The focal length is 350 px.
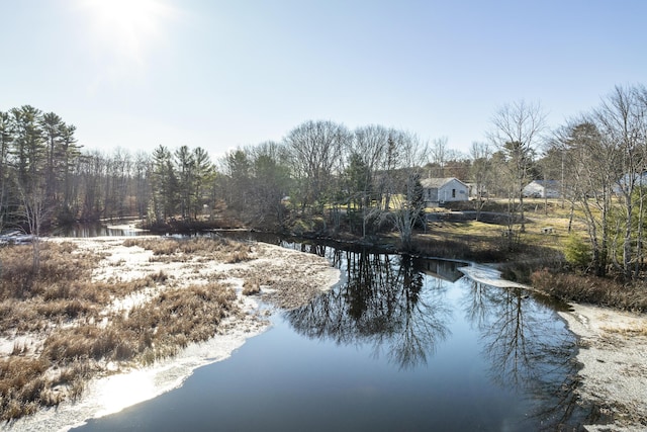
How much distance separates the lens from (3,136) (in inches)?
1474

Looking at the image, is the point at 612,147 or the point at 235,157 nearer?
the point at 612,147

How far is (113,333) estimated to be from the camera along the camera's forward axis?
1105 centimetres

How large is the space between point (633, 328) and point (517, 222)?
26.8 meters

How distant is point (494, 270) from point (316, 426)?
18951 millimetres

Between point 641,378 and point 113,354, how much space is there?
1470 cm

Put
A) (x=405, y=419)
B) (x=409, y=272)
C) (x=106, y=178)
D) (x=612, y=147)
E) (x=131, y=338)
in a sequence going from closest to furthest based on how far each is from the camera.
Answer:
(x=405, y=419)
(x=131, y=338)
(x=612, y=147)
(x=409, y=272)
(x=106, y=178)

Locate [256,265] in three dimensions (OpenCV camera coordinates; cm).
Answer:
(-463, 341, 2381)

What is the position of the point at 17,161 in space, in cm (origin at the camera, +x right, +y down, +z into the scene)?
(-3602, -643, 4069)

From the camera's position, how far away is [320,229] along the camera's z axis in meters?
43.7

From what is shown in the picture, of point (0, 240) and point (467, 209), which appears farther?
point (467, 209)

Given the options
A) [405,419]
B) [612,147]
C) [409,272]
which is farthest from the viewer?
[409,272]

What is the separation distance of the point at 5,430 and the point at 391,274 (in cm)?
2051

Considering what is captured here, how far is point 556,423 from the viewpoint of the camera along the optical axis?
781 centimetres

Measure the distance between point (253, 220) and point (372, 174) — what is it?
19571mm

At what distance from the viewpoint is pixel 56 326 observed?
1191 centimetres

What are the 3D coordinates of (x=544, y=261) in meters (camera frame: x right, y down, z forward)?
(13.56, 2.79, 21.20)

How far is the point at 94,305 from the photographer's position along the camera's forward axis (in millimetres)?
14062

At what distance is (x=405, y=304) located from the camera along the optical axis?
17.5 metres

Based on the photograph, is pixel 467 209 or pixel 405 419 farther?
pixel 467 209

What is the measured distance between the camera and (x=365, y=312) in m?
16.0

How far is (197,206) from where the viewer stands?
53375mm

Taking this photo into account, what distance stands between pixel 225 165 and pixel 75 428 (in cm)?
7055
